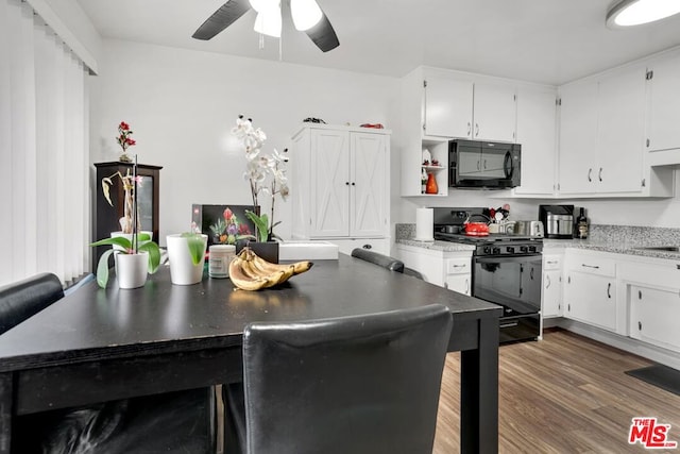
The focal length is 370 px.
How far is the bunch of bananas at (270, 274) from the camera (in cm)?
128.0
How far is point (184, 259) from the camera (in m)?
1.261
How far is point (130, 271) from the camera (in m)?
1.178
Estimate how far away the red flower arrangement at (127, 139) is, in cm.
274.0
